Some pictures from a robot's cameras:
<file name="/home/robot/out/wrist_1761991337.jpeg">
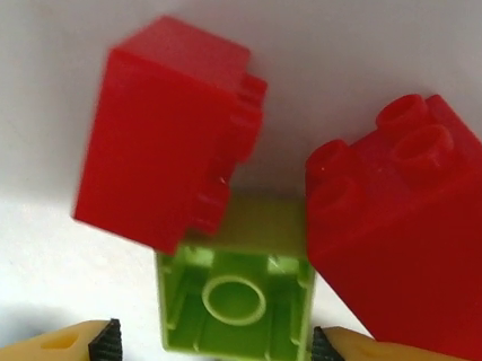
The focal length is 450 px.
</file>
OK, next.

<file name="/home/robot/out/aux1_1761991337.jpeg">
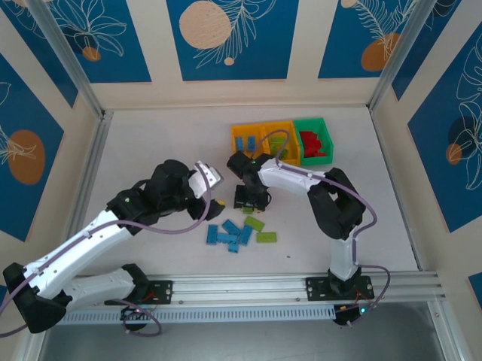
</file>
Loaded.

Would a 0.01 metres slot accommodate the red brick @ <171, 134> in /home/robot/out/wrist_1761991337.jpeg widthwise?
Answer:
nope
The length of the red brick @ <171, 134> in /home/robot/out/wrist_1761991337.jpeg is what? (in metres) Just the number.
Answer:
0.041
